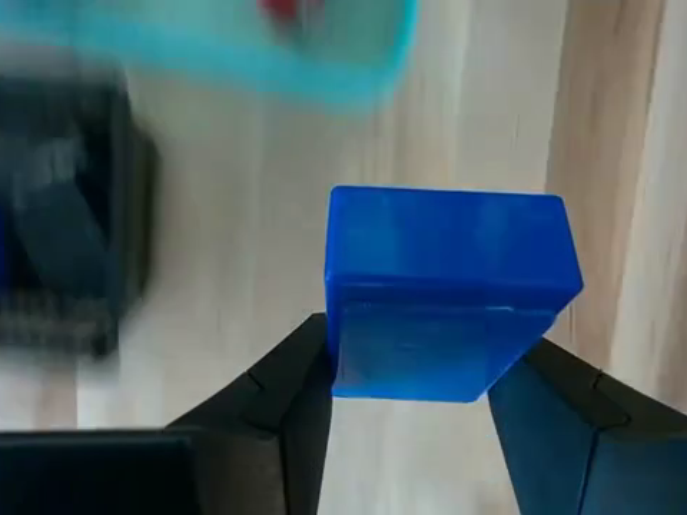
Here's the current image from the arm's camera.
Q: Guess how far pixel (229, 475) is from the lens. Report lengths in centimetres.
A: From where the picture was taken, pixel (229, 475) is about 4.0 cm away.
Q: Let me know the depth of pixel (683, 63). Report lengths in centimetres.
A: Pixel (683, 63) is at a depth of 19.3 cm.
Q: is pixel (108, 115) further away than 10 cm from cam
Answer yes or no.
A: Yes
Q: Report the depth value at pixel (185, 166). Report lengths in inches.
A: The estimated depth of pixel (185, 166) from the camera is 8.7 in.
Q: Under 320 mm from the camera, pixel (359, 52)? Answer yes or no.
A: Yes
